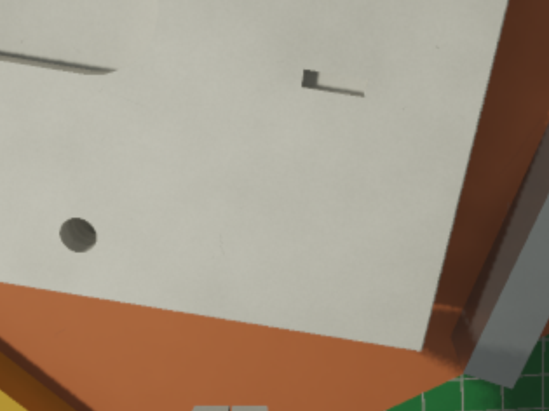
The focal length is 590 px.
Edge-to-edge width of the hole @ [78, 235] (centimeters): 1.0 cm
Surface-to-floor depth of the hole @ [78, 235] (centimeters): 1.3 cm
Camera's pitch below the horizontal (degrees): 70 degrees
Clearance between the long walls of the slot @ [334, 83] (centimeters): 0.4 cm
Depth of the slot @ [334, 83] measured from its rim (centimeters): 0.4 cm
